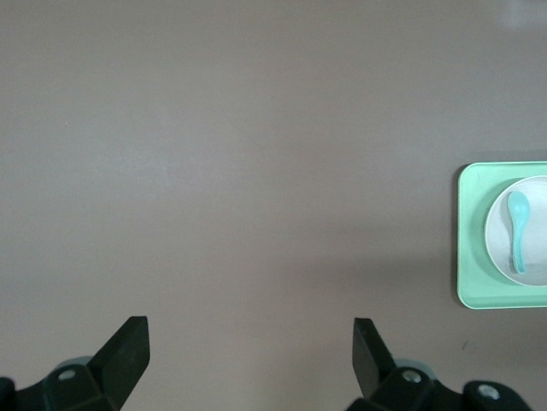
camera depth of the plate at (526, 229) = 623 mm
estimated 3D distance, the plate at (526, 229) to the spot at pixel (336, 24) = 498 mm
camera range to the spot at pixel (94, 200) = 612 mm
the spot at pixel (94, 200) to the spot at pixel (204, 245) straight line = 208 mm
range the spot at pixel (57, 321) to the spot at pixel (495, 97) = 880 mm
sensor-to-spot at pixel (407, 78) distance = 616 mm
